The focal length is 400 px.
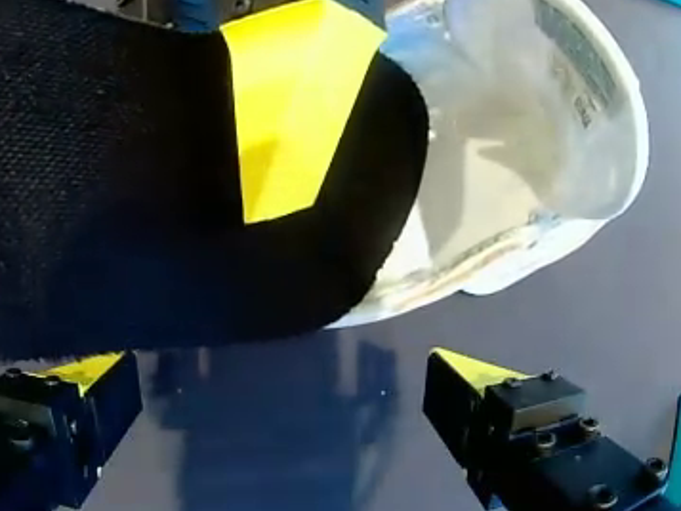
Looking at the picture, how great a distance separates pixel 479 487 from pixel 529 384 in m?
0.03

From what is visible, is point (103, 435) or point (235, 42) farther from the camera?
point (103, 435)

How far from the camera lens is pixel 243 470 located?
199 mm

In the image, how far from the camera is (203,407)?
0.20 m

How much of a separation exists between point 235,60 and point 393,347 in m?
0.18

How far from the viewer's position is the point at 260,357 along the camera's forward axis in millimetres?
205

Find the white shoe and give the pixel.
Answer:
(525, 122)

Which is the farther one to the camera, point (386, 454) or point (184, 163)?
point (386, 454)

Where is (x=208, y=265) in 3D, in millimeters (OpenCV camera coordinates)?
(-22, 2, 65)

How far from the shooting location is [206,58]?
5.7cm

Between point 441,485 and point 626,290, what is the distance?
0.19 meters

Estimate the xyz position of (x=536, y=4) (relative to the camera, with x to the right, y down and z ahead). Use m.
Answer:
(0.052, -0.060, 0.078)

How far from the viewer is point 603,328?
24.1 cm

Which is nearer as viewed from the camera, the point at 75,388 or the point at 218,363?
the point at 75,388

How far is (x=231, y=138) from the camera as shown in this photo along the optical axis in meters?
0.06

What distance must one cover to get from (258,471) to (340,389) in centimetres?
6.7

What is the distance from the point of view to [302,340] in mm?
208

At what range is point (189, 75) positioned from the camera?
56 mm
